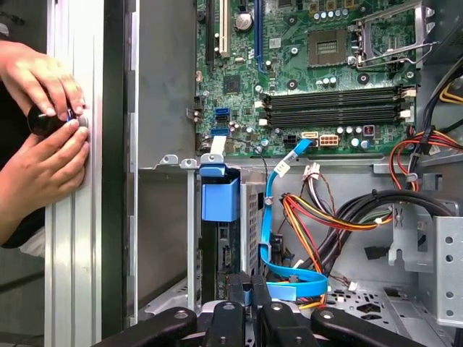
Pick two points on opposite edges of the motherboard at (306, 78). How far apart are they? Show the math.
Physical span: about 24.1 cm
Endpoints: (196, 78), (415, 78)
Span in pixels = 415 - 196 = 219 px
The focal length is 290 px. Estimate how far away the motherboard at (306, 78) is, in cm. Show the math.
Depth = focal length * physical span / span in pixels = 290 * 24.1 / 219 = 31.9 cm
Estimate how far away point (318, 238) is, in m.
0.322
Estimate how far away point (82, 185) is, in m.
0.435
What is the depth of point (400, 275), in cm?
30.3
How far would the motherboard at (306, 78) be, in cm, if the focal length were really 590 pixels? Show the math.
Depth = focal length * physical span / span in pixels = 590 * 24.1 / 219 = 64.9 cm
